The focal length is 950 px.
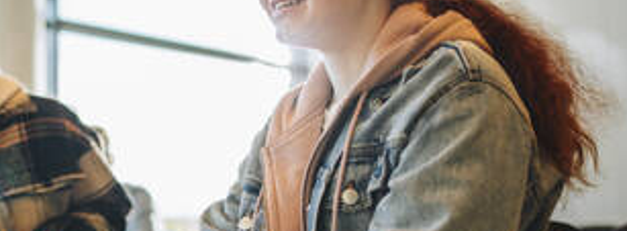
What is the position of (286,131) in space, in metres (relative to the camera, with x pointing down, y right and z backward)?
(0.02, -0.04, -1.37)

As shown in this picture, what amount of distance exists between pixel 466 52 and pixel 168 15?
240 inches

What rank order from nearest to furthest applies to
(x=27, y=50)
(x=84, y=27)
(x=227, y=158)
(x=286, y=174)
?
(x=286, y=174) < (x=27, y=50) < (x=84, y=27) < (x=227, y=158)

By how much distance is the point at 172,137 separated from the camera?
276 inches

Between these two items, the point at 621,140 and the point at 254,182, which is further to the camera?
the point at 621,140

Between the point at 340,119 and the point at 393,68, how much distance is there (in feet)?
0.32

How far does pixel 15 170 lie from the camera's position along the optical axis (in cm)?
216

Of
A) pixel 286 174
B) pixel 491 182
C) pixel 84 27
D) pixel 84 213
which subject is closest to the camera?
pixel 491 182

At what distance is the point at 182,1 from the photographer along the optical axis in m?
7.19

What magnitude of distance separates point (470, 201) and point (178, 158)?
6.19m

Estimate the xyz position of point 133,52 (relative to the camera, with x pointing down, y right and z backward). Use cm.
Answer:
(-45, -126, -674)

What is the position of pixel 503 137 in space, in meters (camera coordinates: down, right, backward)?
(0.02, 0.21, -1.04)

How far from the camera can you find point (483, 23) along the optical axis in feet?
4.31

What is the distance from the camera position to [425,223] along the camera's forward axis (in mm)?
979

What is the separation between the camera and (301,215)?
125 cm

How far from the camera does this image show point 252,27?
7.81m

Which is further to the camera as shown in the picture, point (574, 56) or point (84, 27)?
point (84, 27)

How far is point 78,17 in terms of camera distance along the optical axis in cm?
642

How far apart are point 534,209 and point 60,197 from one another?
4.55ft

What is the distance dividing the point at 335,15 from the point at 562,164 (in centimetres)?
39

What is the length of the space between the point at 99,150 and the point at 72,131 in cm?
10

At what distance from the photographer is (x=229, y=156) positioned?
300 inches

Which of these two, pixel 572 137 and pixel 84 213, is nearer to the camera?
pixel 572 137
